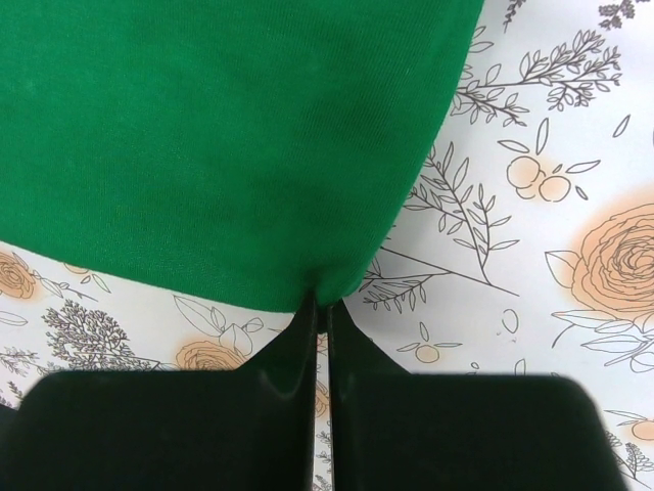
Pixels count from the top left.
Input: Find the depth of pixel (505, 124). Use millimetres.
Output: Looks like 109 mm.
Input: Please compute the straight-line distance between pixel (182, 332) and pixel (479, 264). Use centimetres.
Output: They're about 12.8 cm apart.
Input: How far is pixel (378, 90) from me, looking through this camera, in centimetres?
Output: 10.8 cm.
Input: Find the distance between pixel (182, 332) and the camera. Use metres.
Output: 0.178 m, roughly.
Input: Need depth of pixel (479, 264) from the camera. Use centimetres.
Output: Depth: 13.2 cm.
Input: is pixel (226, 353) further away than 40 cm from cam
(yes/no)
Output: no
